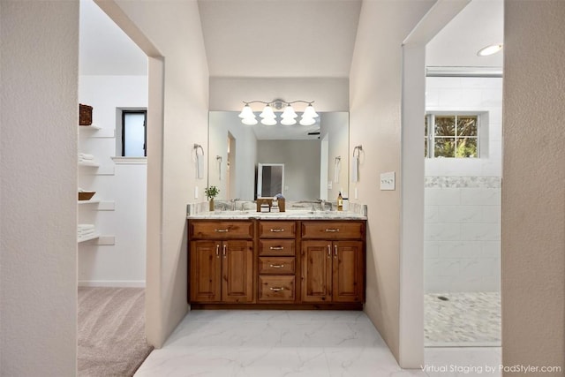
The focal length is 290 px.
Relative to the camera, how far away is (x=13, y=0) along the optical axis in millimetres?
894

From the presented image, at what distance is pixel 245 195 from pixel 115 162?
4.82 feet

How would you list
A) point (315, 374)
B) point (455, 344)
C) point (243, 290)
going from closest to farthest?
point (315, 374) < point (455, 344) < point (243, 290)

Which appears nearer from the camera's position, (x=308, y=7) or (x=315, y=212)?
(x=308, y=7)

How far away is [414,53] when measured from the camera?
181cm

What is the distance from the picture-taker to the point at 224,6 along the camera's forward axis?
8.82 ft

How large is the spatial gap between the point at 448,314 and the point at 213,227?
2.23m

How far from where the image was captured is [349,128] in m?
3.19

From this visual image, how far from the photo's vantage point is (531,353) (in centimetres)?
90

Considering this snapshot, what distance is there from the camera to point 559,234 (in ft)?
2.66

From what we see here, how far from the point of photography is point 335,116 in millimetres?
3262

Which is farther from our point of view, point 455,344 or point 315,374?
point 455,344

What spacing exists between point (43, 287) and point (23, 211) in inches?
11.0

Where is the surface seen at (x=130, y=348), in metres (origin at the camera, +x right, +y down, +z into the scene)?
(-1.04, 1.09, 1.99)

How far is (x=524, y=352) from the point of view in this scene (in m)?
0.93

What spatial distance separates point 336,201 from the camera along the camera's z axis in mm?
3305

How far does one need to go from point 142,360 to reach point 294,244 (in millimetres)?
1404

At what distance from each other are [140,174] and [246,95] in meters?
1.45

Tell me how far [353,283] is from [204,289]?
1.34 m

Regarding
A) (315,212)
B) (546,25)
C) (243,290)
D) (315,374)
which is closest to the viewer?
(546,25)

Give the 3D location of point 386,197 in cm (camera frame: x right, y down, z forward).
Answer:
(75, 6, 210)

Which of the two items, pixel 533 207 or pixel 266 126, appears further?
pixel 266 126

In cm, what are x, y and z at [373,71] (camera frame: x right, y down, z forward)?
(74, -95, 236)
